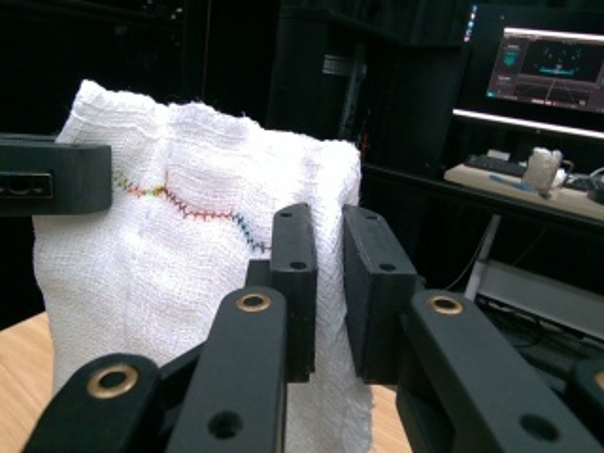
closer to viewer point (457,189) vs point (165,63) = point (457,189)
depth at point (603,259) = 1.68 metres
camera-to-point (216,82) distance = 1.42 metres
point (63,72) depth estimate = 1.08 metres
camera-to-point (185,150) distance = 0.15 metres
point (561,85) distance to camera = 1.31 metres
